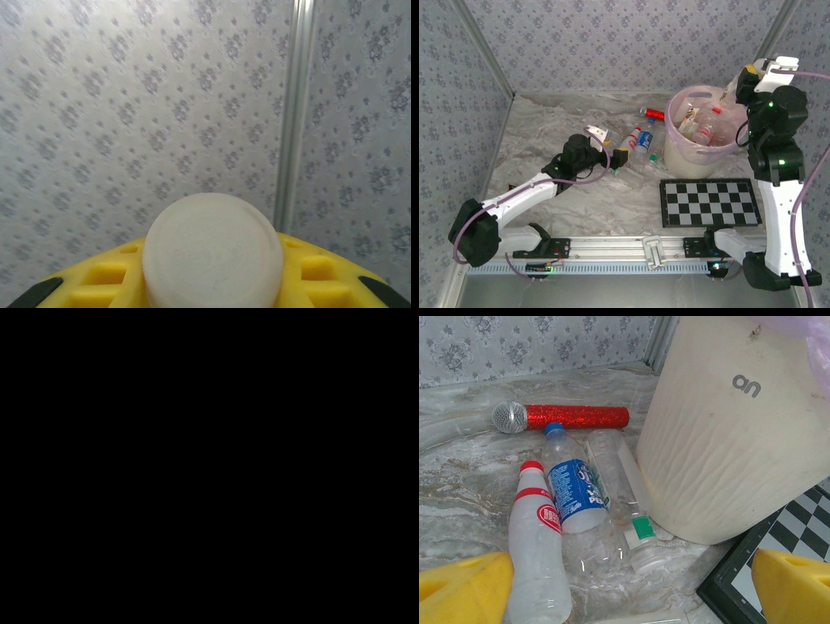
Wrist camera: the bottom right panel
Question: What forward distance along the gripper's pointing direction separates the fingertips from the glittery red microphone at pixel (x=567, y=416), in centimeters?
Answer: 35.0

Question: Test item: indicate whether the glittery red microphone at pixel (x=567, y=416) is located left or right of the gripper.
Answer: left

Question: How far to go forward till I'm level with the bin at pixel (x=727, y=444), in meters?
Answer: 0.140

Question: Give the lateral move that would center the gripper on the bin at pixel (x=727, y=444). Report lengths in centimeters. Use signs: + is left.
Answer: -8.4

